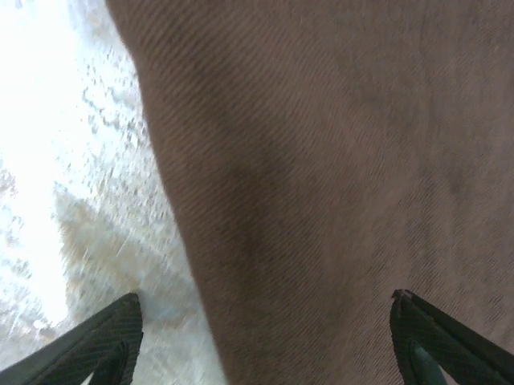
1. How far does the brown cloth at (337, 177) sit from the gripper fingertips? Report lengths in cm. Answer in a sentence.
The brown cloth at (337, 177) is located 4.9 centimeters from the end effector's fingertips.
